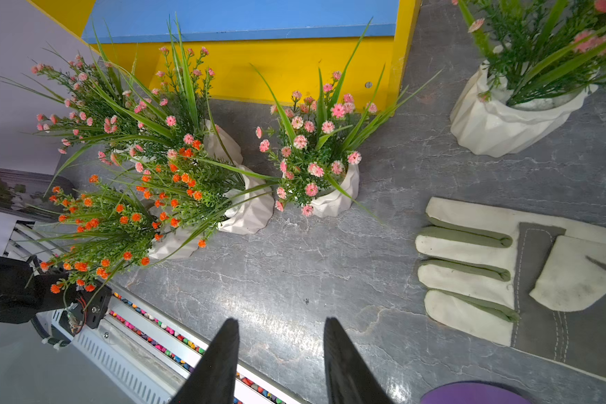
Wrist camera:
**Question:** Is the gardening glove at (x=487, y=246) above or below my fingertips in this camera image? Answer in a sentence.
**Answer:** The gardening glove at (x=487, y=246) appears above the fingertips in the camera image.

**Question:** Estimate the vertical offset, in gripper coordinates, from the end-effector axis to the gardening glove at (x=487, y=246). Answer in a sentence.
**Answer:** For the arm to point straight at the gardening glove at (x=487, y=246), its up/down shift in the gripper's frame is 66 mm down.

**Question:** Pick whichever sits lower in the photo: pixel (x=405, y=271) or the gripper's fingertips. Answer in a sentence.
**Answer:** In the photo, the gripper's fingertips appear lower than pixel (x=405, y=271).

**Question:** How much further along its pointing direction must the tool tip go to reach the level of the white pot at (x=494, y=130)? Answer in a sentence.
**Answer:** Projected onto the approach axis, the distance from the fingertips to the white pot at (x=494, y=130) comes to 176 mm.

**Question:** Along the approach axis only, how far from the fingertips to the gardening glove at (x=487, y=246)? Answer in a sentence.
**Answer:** The forward distance from the fingertips along the gripper's axis to the gardening glove at (x=487, y=246) is 145 mm.

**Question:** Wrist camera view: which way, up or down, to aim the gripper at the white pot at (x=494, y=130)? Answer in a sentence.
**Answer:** Seen from the hand camera, aiming at the white pot at (x=494, y=130) calls for a shift up.

